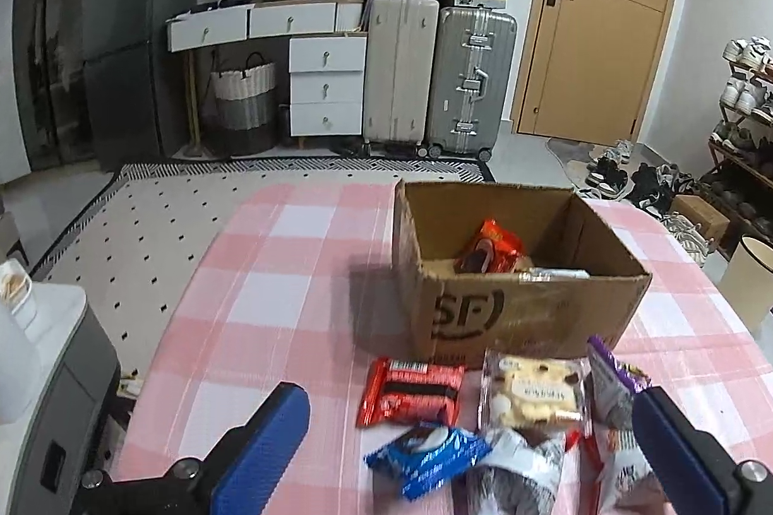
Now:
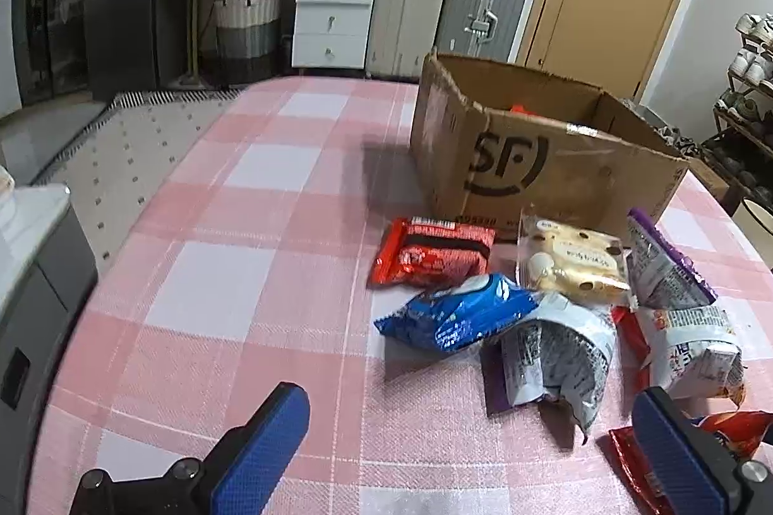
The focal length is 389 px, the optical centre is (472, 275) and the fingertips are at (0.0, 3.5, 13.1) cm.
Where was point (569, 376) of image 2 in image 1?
[521, 502]
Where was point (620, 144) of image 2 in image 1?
[575, 278]
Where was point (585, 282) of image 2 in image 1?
[540, 418]
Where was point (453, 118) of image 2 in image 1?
[415, 275]
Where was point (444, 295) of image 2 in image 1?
[413, 447]
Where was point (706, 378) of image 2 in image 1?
[653, 490]
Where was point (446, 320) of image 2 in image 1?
[411, 475]
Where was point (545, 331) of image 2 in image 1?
[497, 471]
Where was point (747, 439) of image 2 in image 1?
out of view
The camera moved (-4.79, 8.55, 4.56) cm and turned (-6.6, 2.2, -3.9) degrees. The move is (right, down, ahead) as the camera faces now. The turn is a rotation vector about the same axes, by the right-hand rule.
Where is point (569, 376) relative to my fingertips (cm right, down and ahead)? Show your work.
Match in image 1: (521, 502)
Lens distortion: large, but it has little effect on this depth
Corrected for the turn = (521, 502) rotated by (6.6, -2.2, 3.9) degrees = (490, 447)
Parallax in x = 490 − 569 = -79 px
Pixels from centre = 490 − 472 = 18 px
Depth = (focal length × move right − pixels from centre × move ahead) ÷ parallax = (389 × (-4.79) − 18 × 4.56) ÷ (-79) = (-1863.31 − 82.08) ÷ (-79) = -1945.39 ÷ (-79) = 24.6 cm
Right of the camera ≈ 6.4 cm
Down from the camera ≈ 6.7 cm
From the fingertips = (right, down, depth) − fingertips = (6.4, 6.7, 24.6) − (0.0, 3.5, 13.1) = (6.4, 3.2, 11.5) cm
Between the fingers? no
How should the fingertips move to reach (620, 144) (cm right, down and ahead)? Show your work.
Match in image 1: (575, 278)
Lens distortion: too large to triangulate
Depth by eye ≈ 31.1 cm
Right of the camera ≈ 13.1 cm
Down from the camera ≈ -11.6 cm
From the fingertips = (right, down, depth) − fingertips = (13.1, -11.6, 31.1) − (0.0, 3.5, 13.1) = (13.1, -15.1, 18.0) cm
Between the fingers? no
